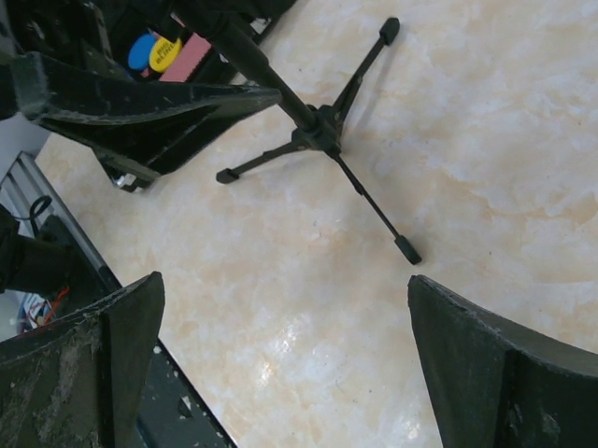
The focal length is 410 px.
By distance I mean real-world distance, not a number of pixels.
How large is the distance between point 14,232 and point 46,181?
0.204m

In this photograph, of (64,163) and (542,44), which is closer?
(542,44)

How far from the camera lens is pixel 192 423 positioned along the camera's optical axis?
0.337m

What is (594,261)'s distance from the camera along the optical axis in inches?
9.10

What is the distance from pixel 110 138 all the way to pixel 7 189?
0.626m

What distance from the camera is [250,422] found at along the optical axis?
311 mm

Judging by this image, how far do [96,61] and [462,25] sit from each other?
10.76 inches

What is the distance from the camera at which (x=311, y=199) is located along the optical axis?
34.6 cm

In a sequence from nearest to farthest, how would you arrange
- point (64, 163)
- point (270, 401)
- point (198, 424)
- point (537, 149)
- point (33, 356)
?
point (33, 356) < point (537, 149) < point (270, 401) < point (198, 424) < point (64, 163)

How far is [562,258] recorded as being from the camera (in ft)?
0.787

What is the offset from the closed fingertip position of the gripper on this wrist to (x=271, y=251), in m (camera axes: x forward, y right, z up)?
(0.202, -0.019, -0.002)

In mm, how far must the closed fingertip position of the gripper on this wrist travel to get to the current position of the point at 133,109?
92

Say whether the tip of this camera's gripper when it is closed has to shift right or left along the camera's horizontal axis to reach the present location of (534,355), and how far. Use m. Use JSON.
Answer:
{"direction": "right", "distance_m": 0.050}

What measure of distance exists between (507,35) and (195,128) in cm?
24.4

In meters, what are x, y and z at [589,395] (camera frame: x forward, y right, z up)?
(0.059, 0.043, -0.025)

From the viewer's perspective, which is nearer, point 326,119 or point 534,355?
point 534,355

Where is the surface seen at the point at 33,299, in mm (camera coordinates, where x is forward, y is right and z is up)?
(521, -347, -98)

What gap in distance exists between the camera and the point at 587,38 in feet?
0.887

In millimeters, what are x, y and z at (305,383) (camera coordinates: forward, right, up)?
(299, 5, -118)

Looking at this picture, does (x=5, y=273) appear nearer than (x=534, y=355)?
No

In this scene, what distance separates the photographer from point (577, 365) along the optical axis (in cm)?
7.1

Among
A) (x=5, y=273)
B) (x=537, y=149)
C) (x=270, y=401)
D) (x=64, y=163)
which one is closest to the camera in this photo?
(x=537, y=149)

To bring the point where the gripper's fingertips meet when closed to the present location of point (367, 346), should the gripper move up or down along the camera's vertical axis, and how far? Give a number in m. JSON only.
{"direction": "down", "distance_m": 0.065}

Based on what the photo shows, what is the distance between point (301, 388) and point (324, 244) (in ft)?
0.365

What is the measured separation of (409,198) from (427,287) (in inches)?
7.11

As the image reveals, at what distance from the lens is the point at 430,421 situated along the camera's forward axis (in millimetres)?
249

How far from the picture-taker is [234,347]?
34.0 cm
